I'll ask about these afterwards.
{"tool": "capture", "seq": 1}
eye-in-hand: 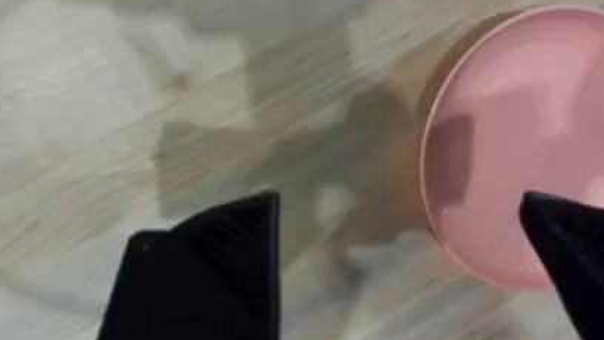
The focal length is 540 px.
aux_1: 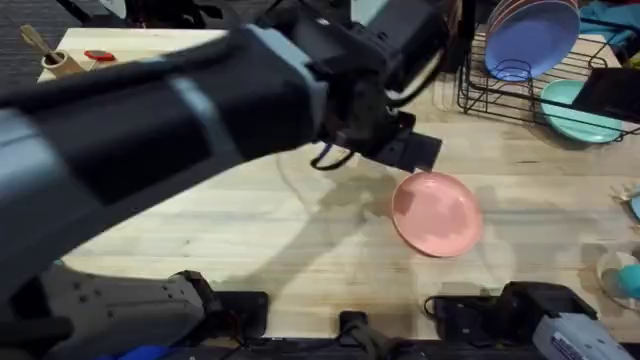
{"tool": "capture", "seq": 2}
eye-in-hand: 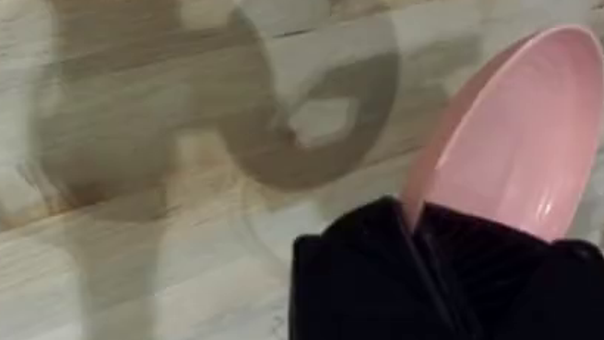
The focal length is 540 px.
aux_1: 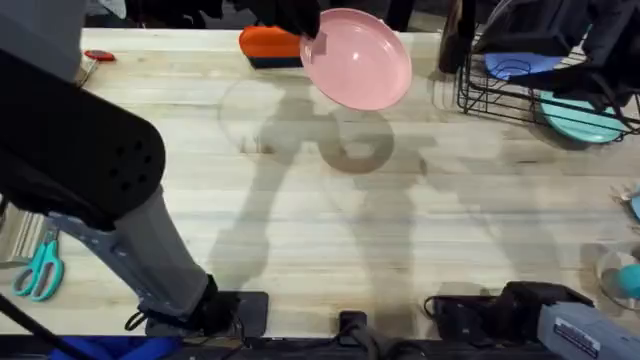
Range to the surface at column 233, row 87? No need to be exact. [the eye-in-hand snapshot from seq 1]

30 centimeters

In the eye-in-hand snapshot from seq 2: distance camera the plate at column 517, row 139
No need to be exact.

24 centimeters

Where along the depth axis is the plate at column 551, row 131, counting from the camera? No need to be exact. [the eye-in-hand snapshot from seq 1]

36 centimeters

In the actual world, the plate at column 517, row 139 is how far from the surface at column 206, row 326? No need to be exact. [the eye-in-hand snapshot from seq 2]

34 centimeters

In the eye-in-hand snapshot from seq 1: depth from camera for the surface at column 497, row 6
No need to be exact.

34 centimeters

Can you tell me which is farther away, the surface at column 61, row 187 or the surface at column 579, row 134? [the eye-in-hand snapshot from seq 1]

The surface at column 579, row 134

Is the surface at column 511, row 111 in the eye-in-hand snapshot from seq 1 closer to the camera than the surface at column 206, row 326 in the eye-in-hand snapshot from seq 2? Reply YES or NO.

YES

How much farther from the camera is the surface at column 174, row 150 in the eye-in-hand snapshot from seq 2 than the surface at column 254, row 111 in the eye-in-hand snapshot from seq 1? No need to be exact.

11 centimeters

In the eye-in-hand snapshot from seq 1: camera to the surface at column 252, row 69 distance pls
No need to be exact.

31 centimeters

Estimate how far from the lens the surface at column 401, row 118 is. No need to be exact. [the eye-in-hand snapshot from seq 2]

51 centimeters

